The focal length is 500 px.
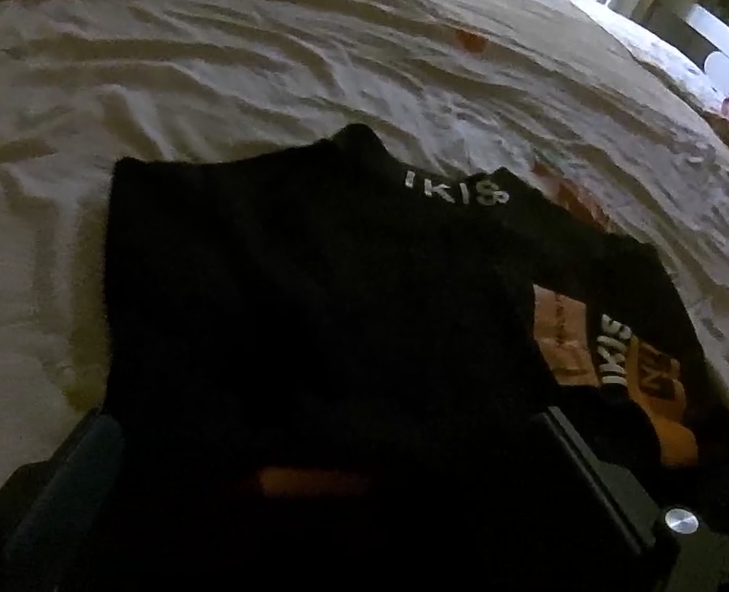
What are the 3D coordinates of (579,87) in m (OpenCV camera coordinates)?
(0.284, -0.265, 0.564)

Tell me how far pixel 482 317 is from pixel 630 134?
46.7 centimetres

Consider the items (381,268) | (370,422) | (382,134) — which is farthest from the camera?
(382,134)

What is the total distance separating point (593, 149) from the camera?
0.471 m

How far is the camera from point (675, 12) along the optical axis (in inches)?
87.35

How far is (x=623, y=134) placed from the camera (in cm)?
54.5

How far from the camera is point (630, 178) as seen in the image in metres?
0.464

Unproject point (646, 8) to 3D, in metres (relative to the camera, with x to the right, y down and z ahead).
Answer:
(1.763, -1.701, 2.302)

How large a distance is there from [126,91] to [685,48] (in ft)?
10.563

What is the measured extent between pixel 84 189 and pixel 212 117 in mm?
108

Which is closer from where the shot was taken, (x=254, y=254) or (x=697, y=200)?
(x=254, y=254)

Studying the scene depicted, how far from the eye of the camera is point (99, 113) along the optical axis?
0.893 feet

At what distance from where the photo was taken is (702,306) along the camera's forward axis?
386 mm

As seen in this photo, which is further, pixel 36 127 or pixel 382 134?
pixel 382 134

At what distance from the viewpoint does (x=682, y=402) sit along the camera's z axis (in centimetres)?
26.5

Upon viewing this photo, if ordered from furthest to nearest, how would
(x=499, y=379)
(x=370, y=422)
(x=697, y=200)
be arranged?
(x=697, y=200)
(x=499, y=379)
(x=370, y=422)

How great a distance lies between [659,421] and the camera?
247mm

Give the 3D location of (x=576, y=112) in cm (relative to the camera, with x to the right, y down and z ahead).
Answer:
(25.7, -21.4, 53.0)

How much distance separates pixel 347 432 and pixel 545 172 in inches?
12.92

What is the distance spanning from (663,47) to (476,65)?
4.707ft

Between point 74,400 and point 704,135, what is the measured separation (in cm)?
105.2

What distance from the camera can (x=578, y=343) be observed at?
26.7 centimetres

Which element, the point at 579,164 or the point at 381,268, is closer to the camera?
the point at 381,268
